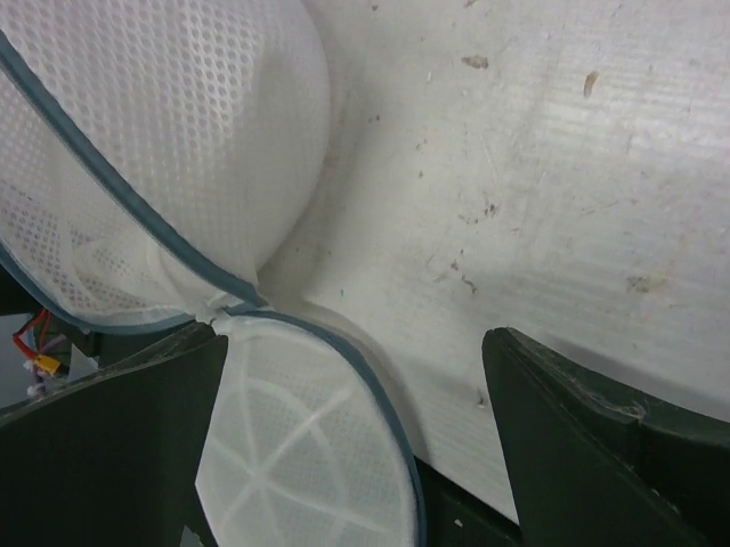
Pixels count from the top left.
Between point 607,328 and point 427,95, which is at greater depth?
point 427,95

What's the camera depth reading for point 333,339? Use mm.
220 millimetres

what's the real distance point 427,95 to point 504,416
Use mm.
125 millimetres

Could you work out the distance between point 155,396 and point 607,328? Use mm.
134 millimetres

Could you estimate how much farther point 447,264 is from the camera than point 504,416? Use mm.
62 millimetres

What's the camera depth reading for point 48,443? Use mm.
67 millimetres

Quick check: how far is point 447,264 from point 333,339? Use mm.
62 millimetres

